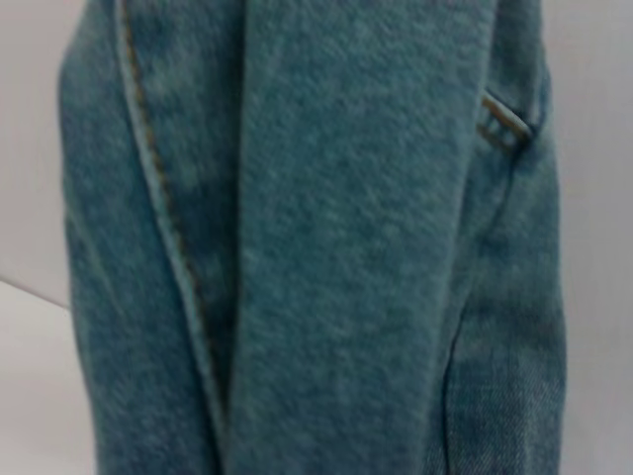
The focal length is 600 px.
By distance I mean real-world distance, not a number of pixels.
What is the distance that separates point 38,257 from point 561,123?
40.0 cm

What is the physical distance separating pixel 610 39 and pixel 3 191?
0.434 metres

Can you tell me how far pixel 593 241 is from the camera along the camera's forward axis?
255 mm

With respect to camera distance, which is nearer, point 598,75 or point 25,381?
point 598,75

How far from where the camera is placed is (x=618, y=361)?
267 mm

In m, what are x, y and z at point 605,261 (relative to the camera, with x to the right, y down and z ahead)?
(0.119, 0.010, 0.255)

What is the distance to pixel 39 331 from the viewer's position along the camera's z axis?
447 mm

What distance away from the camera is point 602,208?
0.249 meters

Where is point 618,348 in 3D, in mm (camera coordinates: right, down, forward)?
(129, 48, 265)

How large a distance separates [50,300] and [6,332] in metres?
0.048

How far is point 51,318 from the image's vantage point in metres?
0.465

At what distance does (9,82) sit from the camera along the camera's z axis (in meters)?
0.421

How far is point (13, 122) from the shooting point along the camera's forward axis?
433 millimetres

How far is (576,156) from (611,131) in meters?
0.016

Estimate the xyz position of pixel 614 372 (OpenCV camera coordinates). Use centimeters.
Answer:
(13.0, 5.9, 27.0)

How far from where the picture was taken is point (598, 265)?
25.7 cm

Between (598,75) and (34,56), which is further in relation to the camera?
(34,56)

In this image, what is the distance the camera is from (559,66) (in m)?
0.239

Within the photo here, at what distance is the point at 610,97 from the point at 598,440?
0.521 ft
